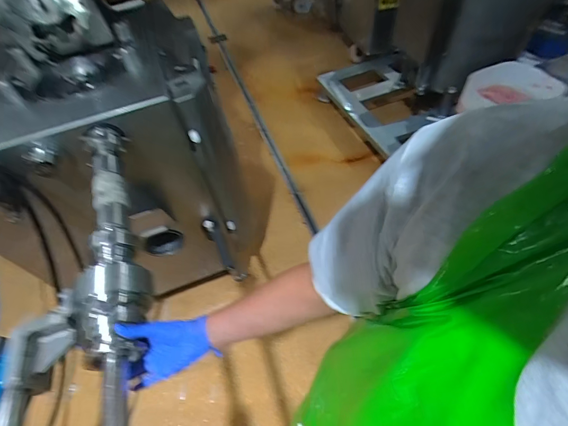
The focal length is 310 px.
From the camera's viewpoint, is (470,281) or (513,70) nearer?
(470,281)

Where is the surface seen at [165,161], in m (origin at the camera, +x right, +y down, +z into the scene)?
(-0.381, -0.164, 1.007)

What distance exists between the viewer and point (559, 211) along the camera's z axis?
0.141 meters

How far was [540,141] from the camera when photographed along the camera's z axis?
15.7 cm

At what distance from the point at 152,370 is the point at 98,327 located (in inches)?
4.74

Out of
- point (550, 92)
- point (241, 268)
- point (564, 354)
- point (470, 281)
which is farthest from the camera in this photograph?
point (241, 268)

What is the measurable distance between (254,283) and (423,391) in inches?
56.50

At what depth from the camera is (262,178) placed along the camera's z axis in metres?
1.776

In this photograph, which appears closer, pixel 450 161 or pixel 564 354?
pixel 564 354

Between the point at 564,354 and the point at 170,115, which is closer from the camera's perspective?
the point at 564,354

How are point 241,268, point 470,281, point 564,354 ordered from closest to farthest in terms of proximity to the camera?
point 564,354 < point 470,281 < point 241,268

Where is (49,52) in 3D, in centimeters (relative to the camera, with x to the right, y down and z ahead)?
(-68.8, -47.1, 91.9)

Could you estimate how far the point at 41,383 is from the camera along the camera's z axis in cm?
49.0

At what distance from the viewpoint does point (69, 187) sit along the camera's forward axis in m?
0.829

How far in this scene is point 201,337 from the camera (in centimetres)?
50.4

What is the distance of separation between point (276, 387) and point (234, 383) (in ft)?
0.585

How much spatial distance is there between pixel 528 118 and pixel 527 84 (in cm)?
131.0

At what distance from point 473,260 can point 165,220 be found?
1.015m

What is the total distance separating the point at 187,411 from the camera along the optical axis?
1281 millimetres

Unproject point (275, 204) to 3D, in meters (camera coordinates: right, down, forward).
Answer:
(-0.048, -0.048, 1.725)

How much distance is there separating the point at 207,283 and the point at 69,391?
0.702m

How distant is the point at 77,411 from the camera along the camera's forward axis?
1306 mm

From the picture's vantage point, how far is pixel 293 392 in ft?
4.326
